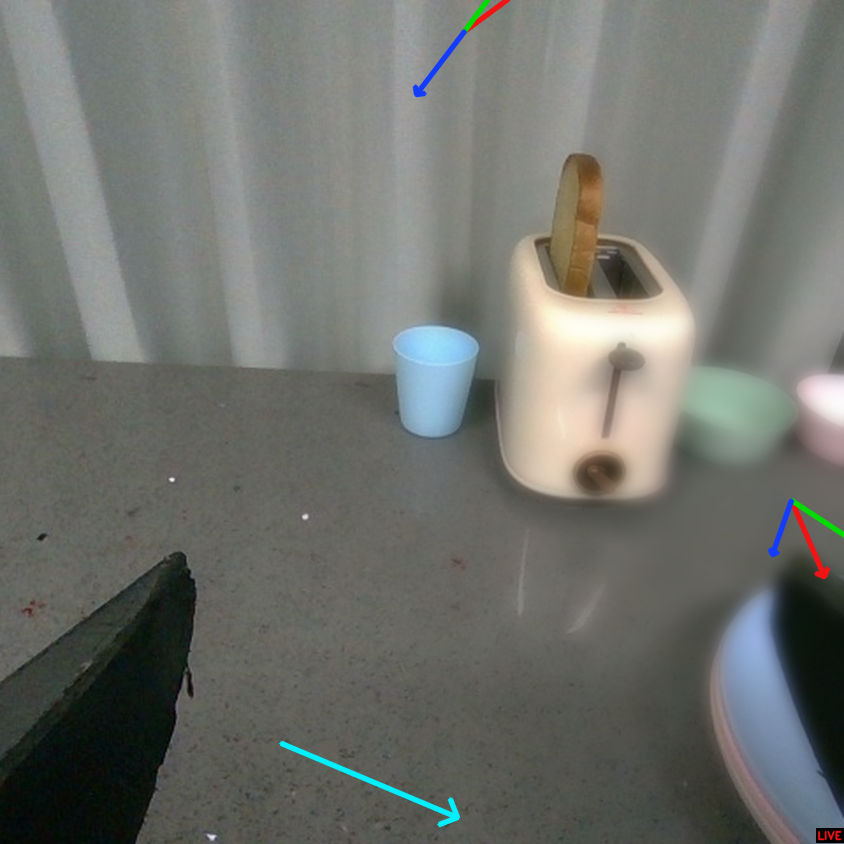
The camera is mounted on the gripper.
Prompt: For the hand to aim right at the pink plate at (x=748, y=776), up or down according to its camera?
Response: Down.

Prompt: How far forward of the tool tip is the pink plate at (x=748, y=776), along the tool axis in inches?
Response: Approximately 5.3 inches.

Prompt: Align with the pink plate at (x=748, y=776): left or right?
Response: Right.

